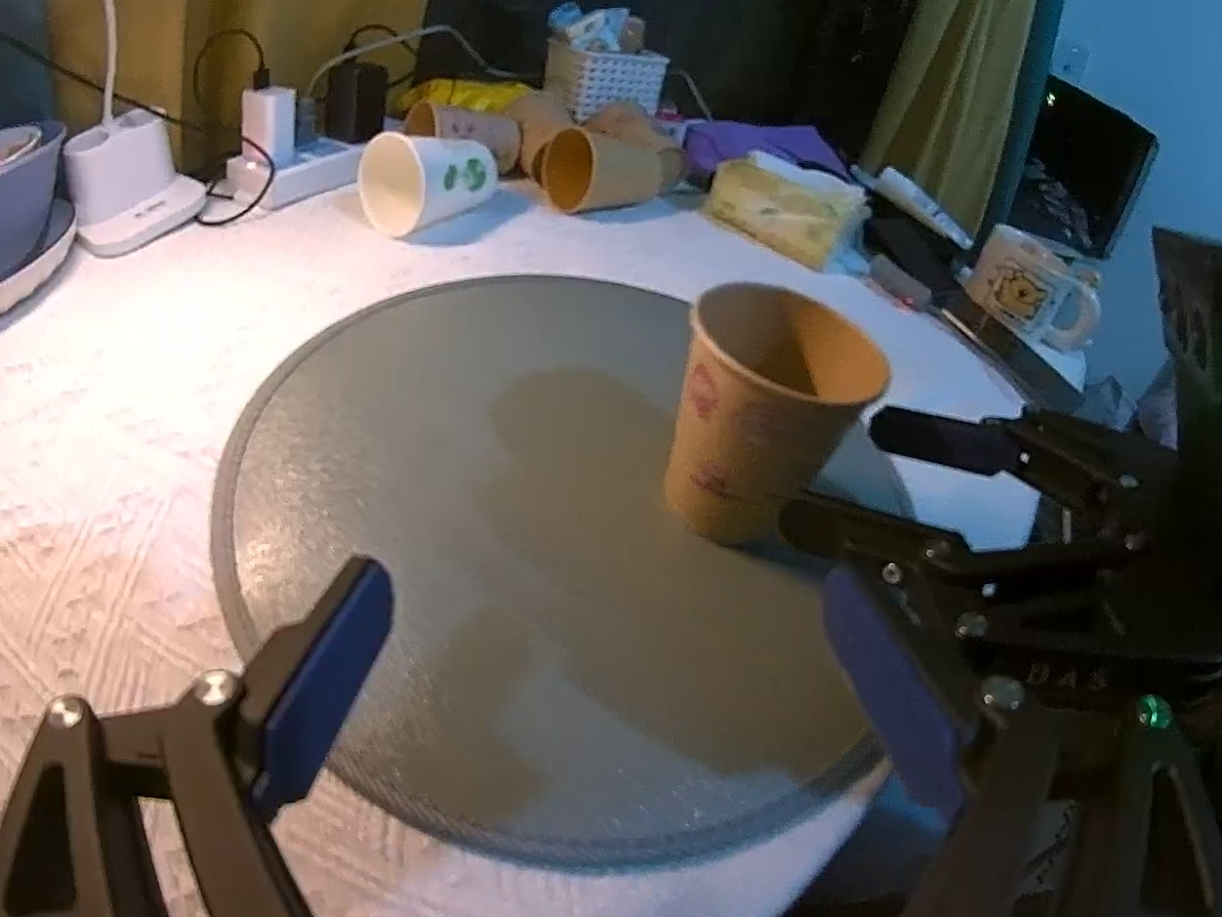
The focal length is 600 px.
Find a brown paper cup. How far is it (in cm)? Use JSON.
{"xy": [740, 435], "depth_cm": 18.8}
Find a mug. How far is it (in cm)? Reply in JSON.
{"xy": [1022, 280], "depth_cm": 43.3}
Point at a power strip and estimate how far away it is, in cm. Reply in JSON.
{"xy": [327, 166], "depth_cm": 40.5}
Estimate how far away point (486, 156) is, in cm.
40.0
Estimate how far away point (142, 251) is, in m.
0.307
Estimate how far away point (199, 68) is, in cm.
33.0
